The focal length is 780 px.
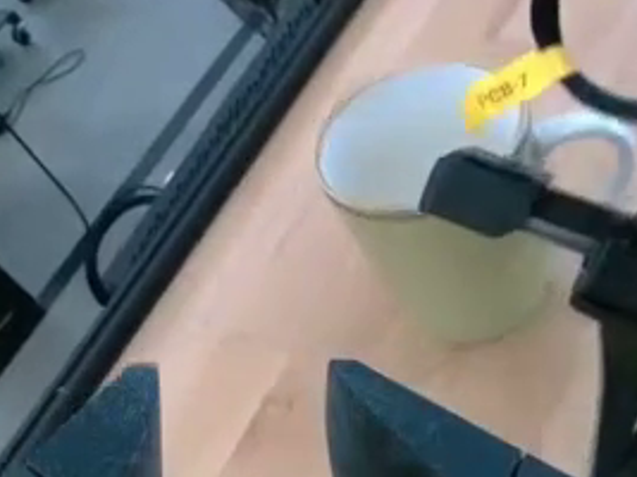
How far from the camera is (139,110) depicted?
7.388 feet

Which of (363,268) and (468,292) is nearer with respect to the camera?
(468,292)

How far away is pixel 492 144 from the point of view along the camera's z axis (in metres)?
0.34

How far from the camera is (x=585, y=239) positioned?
0.881 ft

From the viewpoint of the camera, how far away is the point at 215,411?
1.453 feet

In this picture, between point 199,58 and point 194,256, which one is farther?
point 199,58

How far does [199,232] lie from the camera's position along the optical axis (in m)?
0.54

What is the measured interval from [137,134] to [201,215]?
5.635 feet

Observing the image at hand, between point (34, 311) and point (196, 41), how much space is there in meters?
1.02

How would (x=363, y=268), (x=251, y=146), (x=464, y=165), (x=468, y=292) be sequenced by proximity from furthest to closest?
(x=251, y=146)
(x=363, y=268)
(x=468, y=292)
(x=464, y=165)

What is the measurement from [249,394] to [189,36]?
2.13m

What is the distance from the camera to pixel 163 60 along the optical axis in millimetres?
2383

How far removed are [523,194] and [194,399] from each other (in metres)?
0.26

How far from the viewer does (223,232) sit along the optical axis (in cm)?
53.5

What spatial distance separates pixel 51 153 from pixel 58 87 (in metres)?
0.36

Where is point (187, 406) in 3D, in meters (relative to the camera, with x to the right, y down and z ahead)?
(-0.078, 0.100, 0.450)

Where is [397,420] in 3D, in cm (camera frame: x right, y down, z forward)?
(0.8, 2.0, 8.8)

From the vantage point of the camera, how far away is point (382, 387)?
98mm

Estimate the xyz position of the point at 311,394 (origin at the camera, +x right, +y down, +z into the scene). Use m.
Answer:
(-0.005, 0.086, 0.429)

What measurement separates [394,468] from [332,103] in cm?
51.6

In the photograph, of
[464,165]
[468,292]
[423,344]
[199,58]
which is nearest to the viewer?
[464,165]

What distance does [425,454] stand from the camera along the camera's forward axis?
79 mm

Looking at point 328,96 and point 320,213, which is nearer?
point 320,213
